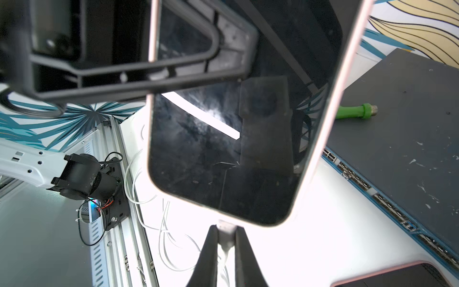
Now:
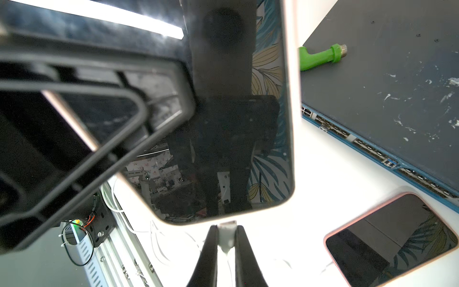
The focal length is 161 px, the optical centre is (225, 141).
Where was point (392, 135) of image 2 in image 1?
[414, 199]
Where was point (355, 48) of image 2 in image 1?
[385, 111]
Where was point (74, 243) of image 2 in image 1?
[87, 221]
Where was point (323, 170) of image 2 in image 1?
[339, 216]
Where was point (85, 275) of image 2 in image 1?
[89, 256]
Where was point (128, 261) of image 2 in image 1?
[132, 253]
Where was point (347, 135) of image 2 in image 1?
[368, 187]
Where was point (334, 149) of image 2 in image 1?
[353, 198]
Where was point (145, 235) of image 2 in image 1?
[154, 232]
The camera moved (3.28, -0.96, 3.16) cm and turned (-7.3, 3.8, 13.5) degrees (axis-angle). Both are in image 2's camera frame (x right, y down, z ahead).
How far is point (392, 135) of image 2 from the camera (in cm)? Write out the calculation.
Same point in image 1: (414, 199)
Lens distortion: small
Corrected for the turn = (414, 199) rotated by (7.3, -3.8, -13.5) degrees = (392, 134)
Parallax in y = 134 - 135 = -1 px, too small to triangulate
Estimated depth ≈ 23.5 cm
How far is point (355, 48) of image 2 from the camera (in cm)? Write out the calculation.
Same point in image 1: (385, 111)
Lens distortion: small, but non-square pixels can throw off triangulation
Estimated depth ≈ 28.6 cm
